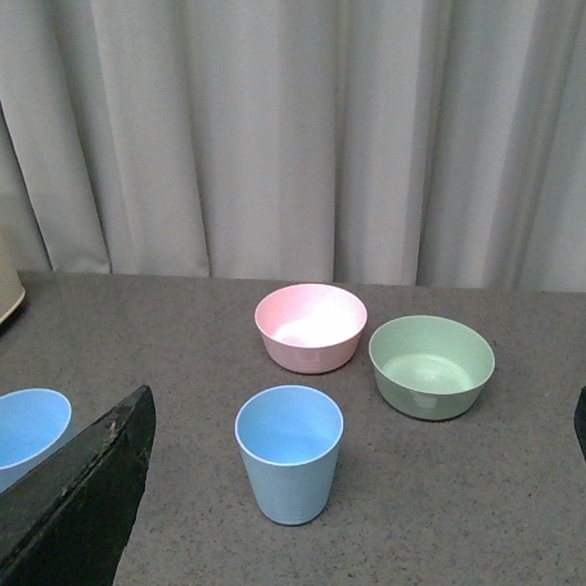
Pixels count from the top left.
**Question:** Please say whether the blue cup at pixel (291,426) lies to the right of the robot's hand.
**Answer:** no

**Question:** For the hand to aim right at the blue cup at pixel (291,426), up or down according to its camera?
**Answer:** down

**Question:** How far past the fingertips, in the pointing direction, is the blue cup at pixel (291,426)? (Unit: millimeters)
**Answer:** 225 mm

